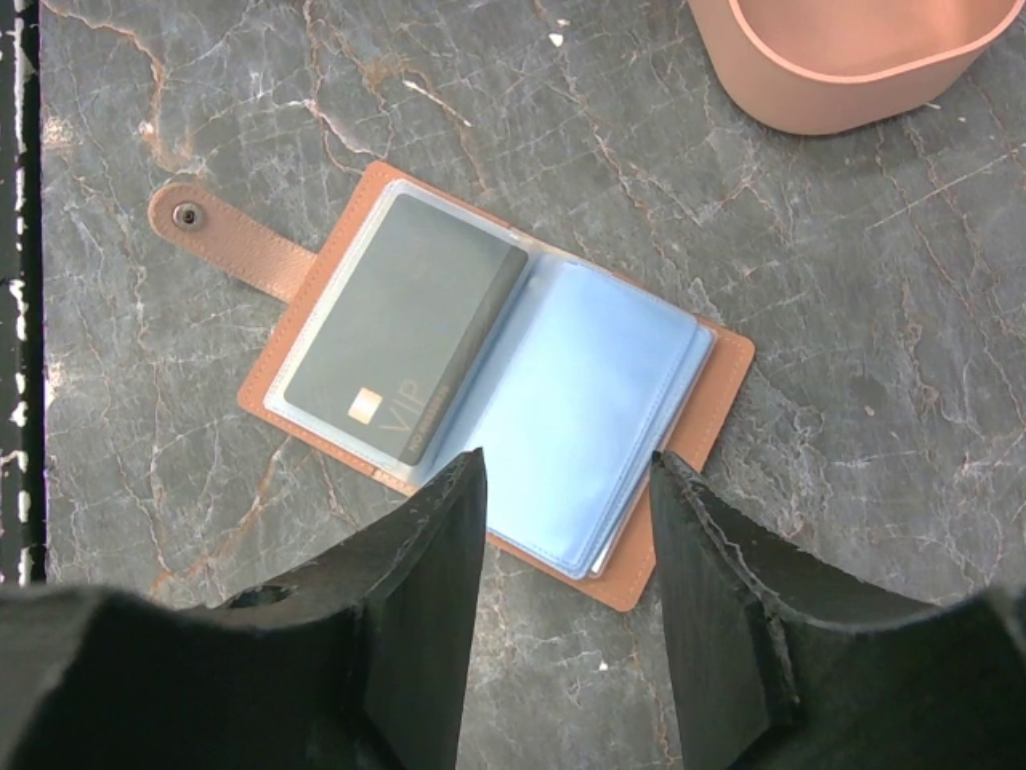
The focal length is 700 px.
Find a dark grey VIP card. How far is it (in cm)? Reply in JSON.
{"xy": [375, 377], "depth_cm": 24.0}
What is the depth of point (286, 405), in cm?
24.1
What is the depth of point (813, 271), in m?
0.254
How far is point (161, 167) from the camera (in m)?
0.269
